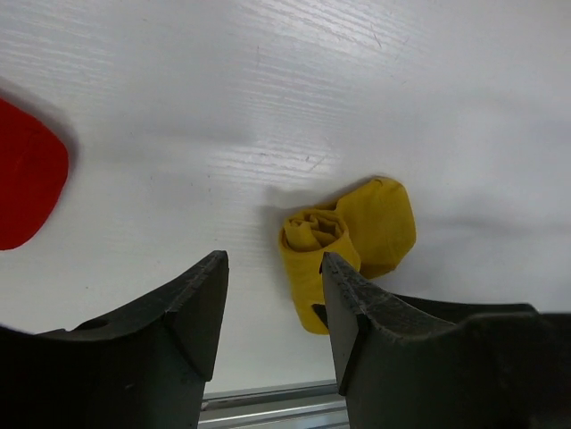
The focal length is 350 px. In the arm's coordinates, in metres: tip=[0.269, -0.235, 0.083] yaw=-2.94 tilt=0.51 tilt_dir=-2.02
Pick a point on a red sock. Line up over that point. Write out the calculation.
Red sock: pixel (34, 161)
Going straight down, the gripper lands at: (239, 192)
Gap right in the image ~ -0.096 m
Gap up in the image ~ 0.034 m
Image right, in the arm's axes = (cos(yaw), sin(yaw)) = (cos(-2.94), sin(-2.94)) = (-0.980, -0.200)
Image up, in the arm's axes = (-sin(yaw), cos(yaw)) = (0.200, -0.980)
Move = gap right * image right + gap up * image up = -0.096 * (-0.980, -0.200) + 0.034 * (0.200, -0.980) = (0.101, -0.014) m
New position = tip + move = (0.269, -0.235) + (0.101, -0.014) = (0.370, -0.249) m
Length of the move = sqrt(0.101**2 + (-0.014)**2) = 0.102 m
Already lined up (within 0.02 m)? 0.102 >= 0.02, so no
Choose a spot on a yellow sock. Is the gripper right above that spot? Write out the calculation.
Yellow sock: pixel (368, 227)
Going straight down, the gripper lands at: (239, 192)
Gap right in the image ~ 0.087 m
Gap up in the image ~ -0.035 m
Image right, in the arm's axes = (cos(yaw), sin(yaw)) = (cos(-2.94), sin(-2.94)) = (-0.980, -0.200)
Image up, in the arm's axes = (-sin(yaw), cos(yaw)) = (0.200, -0.980)
Move = gap right * image right + gap up * image up = 0.087 * (-0.980, -0.200) + (-0.035) * (0.200, -0.980) = (-0.092, 0.017) m
New position = tip + move = (0.269, -0.235) + (-0.092, 0.017) = (0.177, -0.218) m
Length of the move = sqrt((-0.092)**2 + 0.017**2) = 0.094 m
Lined up (within 0.02 m)? 0.094 >= 0.02, so no
